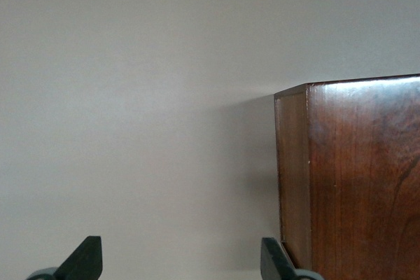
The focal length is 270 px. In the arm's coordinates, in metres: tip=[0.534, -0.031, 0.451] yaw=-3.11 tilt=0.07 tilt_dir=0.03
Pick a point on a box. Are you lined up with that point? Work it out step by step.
Box: pixel (357, 188)
Where the gripper would land: (207, 159)
Gap right in the image ≈ 0.226 m
Gap up in the image ≈ -0.020 m
Image right, in the arm's axes = (cos(yaw), sin(yaw)) = (cos(-3.11), sin(-3.11)) = (-1.000, -0.032)
Image up, in the arm's axes = (-sin(yaw), cos(yaw)) = (0.032, -1.000)
Move = gap right × image right + gap up × image up = 0.226 × (-1.000, -0.032) + (-0.020) × (0.032, -1.000) = (-0.227, 0.013) m
Goal = tip + move = (0.534, -0.031) + (-0.227, 0.013) = (0.307, -0.018) m
Distance to move = √((-0.227)² + 0.013²) = 0.227 m
Lined up (within 0.02 m)? 0.227 ≥ 0.02, so no
